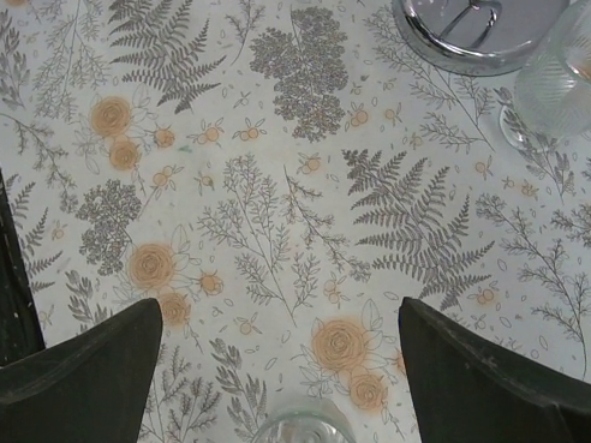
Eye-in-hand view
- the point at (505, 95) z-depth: 16.3 inches
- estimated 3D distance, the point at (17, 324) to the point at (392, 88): 15.2 inches
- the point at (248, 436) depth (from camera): 14.2 inches
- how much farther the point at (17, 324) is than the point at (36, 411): 12.8 inches
